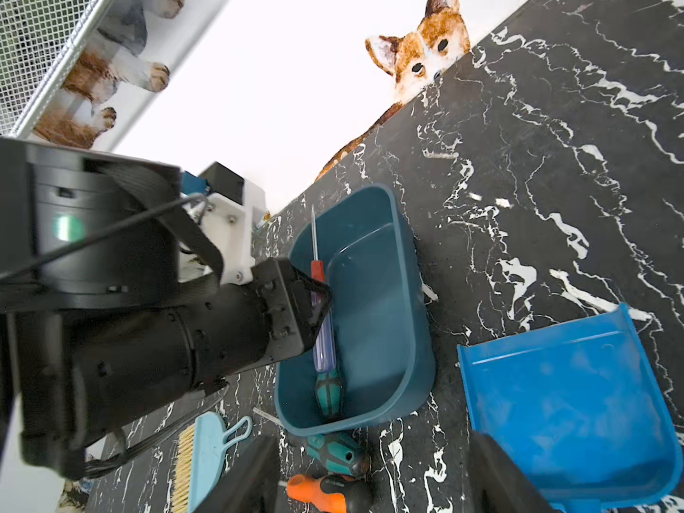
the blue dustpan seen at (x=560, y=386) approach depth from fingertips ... 115 mm.
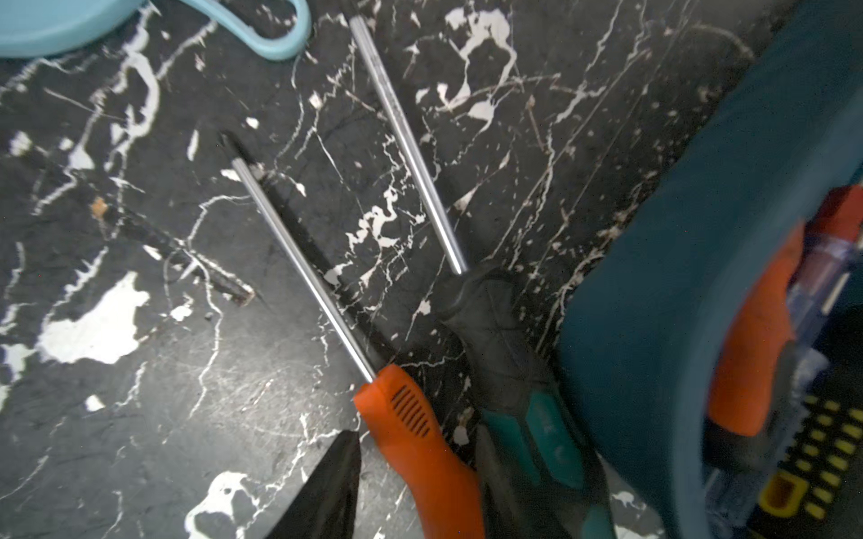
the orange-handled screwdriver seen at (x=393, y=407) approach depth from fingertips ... 7 mm.
